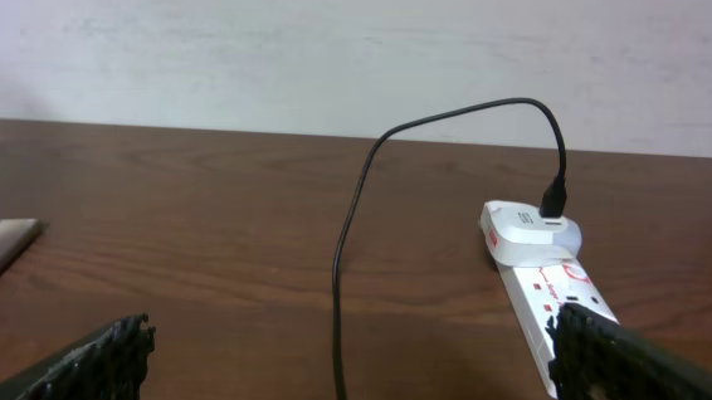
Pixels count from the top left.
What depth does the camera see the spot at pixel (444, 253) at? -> around 38.8 centimeters
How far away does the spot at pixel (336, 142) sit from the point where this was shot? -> around 59.8 centimeters
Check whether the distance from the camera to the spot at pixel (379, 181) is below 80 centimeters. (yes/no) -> yes
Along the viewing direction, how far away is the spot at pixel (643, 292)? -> around 35.7 centimeters
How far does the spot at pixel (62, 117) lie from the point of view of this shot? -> around 61.9 centimeters
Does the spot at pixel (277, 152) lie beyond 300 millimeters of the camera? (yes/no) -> yes
